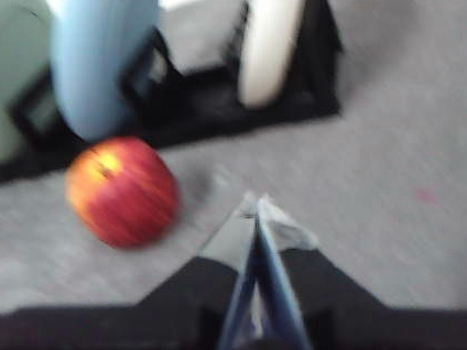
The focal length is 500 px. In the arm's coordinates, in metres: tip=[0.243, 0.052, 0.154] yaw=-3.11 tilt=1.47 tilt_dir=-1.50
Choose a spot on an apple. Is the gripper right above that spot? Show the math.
Apple: at (122, 188)
Spot straight below the gripper: below the picture
Offset right in the picture ≈ -0.120 m
Offset up in the picture ≈ 0.163 m
Picture right, in the arm's axes = (cos(yaw), sin(yaw)) = (cos(-3.11), sin(-3.11)) = (-1.000, -0.032)
Picture up, in the arm's axes = (-sin(yaw), cos(yaw)) = (0.032, -1.000)
Move = offset right · picture right + offset up · picture up = -0.120 · (-1.000, -0.032) + 0.163 · (0.032, -1.000) = (0.125, -0.159) m
Target = tip + move = (0.243, 0.052) + (0.125, -0.159) = (0.368, -0.107) m
Distance to move = √(0.125² + (-0.159)²) = 0.202 m
Lined up (within 0.02 m)? 0.202 ≥ 0.02, so no
